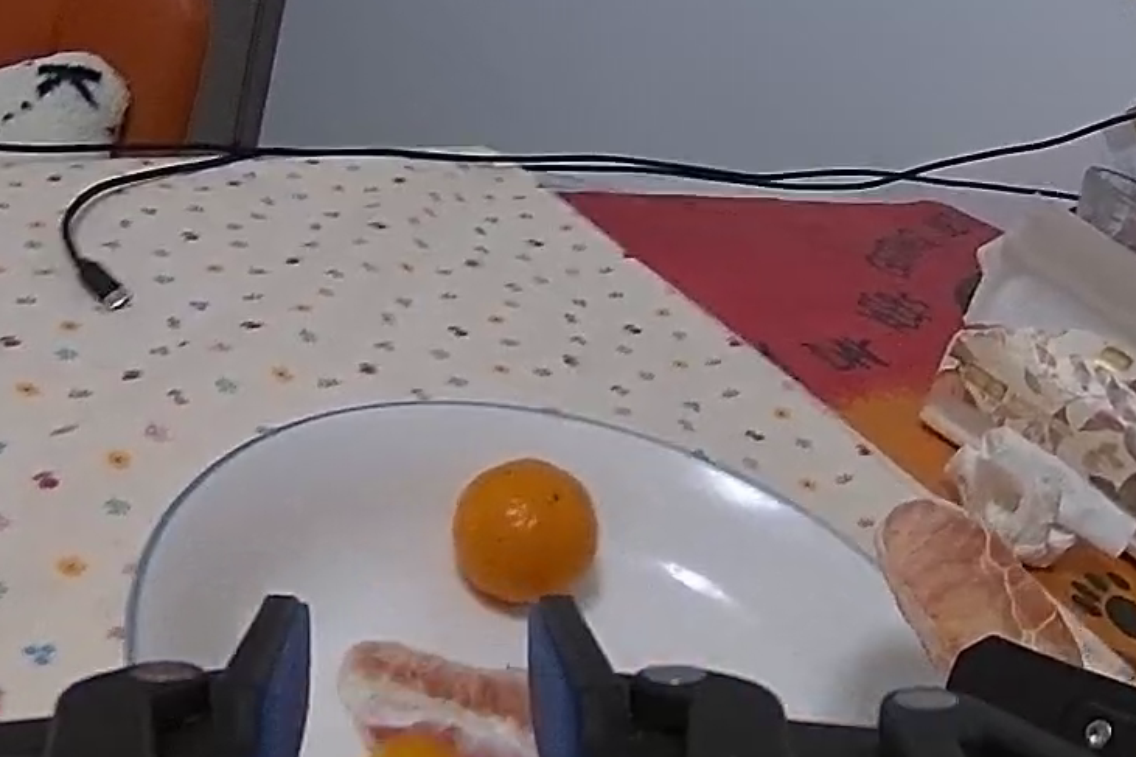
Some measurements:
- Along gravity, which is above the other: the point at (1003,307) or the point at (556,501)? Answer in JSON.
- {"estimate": "point at (1003,307)"}
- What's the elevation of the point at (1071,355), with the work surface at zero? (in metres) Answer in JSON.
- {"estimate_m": 0.061}
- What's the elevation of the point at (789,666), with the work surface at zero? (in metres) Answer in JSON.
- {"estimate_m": 0.015}
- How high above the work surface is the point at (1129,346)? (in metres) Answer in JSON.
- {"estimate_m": 0.075}
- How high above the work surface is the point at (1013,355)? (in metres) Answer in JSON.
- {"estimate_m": 0.050}
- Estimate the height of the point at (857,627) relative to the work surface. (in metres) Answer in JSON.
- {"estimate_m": 0.030}
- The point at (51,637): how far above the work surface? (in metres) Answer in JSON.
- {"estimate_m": 0.000}
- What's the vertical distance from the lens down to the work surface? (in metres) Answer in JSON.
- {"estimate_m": 0.200}
